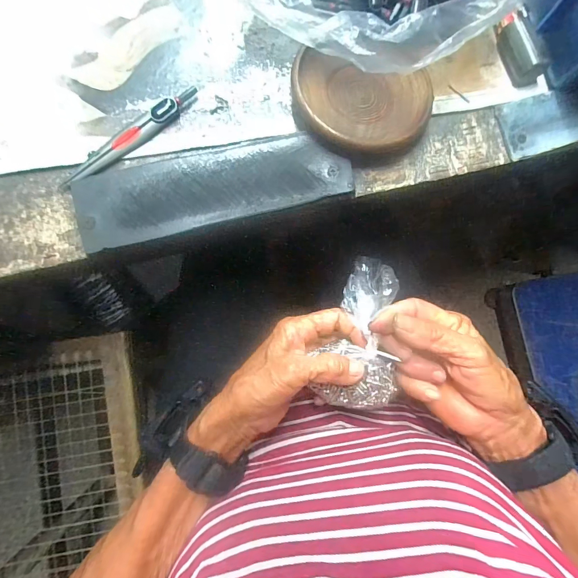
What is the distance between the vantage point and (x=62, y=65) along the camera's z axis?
0.293 meters

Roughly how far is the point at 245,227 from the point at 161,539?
409 mm

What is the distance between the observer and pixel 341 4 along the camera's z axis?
11.92 inches

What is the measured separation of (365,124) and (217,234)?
0.297 metres

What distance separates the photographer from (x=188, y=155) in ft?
0.918

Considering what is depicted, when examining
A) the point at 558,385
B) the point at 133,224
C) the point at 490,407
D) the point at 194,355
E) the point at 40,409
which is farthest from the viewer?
the point at 558,385

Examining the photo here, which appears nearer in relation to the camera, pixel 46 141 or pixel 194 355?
pixel 46 141

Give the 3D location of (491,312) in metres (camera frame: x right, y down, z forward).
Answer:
(0.550, 0.064, 0.952)

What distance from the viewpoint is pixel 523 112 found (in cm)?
30.4

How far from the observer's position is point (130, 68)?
295 mm

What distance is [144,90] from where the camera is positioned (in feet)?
0.965

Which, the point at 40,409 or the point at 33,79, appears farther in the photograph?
the point at 40,409

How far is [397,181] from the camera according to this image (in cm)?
29.7

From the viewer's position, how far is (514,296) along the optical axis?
851 mm

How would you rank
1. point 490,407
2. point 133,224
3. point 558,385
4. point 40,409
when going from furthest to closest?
point 558,385 → point 40,409 → point 133,224 → point 490,407

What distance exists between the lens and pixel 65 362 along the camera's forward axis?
43.0cm

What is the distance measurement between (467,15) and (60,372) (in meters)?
0.556

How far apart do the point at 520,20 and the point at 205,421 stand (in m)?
0.410

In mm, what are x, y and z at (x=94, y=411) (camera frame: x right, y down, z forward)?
(-238, 150, 427)

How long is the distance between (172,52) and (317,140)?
0.149 metres

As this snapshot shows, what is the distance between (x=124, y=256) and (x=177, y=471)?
27.7 cm

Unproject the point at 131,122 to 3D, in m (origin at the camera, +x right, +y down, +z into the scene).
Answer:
(-0.128, -0.136, 0.285)

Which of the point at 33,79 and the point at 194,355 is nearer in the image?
the point at 33,79
